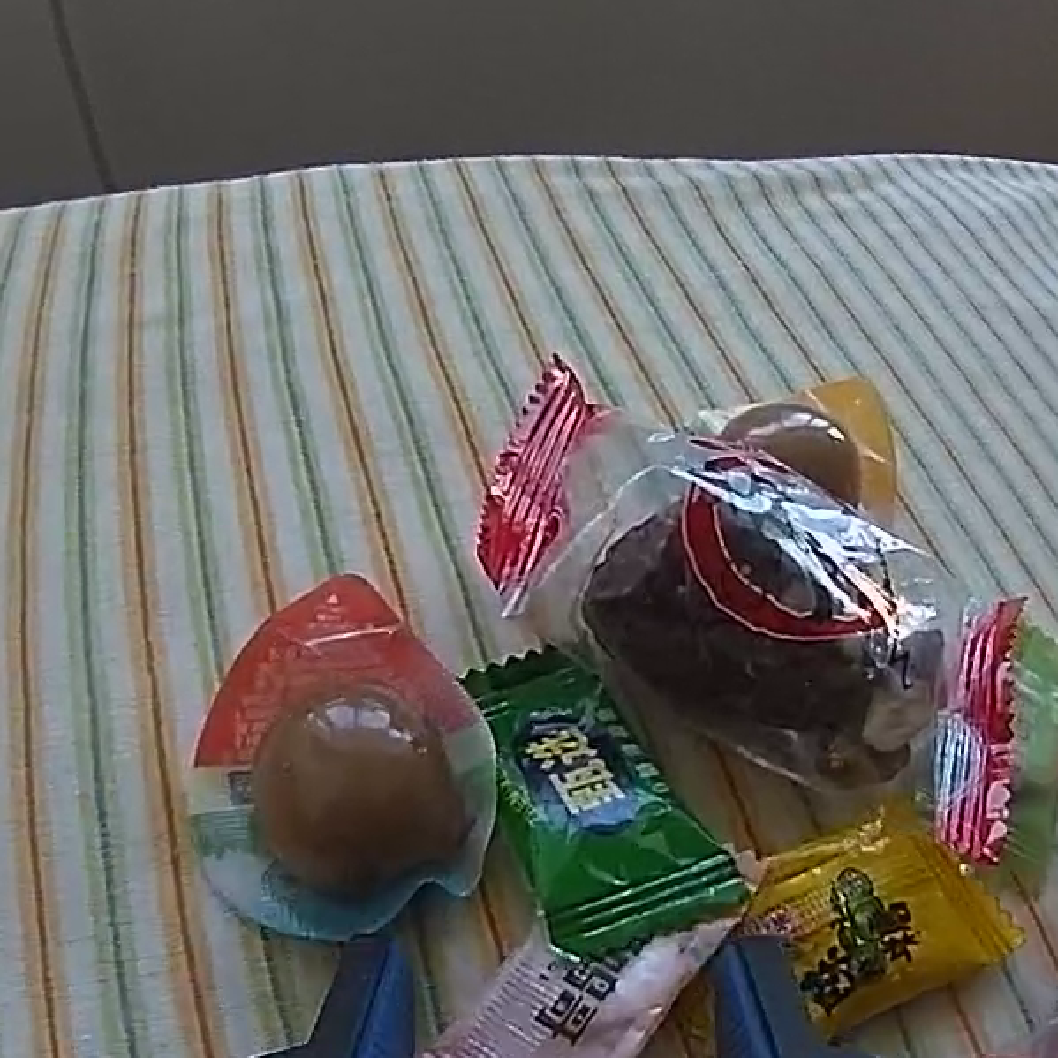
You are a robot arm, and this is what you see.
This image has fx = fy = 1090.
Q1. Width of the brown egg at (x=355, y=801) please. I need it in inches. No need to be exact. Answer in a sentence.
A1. Edge to edge, the brown egg at (x=355, y=801) spans 1 inch.

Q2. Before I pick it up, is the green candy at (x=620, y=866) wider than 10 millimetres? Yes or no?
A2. Yes.

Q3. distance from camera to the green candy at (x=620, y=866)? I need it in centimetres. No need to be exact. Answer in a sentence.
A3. The camera sees the green candy at (x=620, y=866) at a depth of 13 centimetres.

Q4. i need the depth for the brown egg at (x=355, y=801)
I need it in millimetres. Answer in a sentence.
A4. The brown egg at (x=355, y=801) appears at a camera distance of 124 millimetres.

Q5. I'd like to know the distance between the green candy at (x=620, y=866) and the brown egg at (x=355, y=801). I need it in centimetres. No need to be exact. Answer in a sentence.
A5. The 3D distance between the green candy at (x=620, y=866) and the brown egg at (x=355, y=801) comes to 3 centimetres.

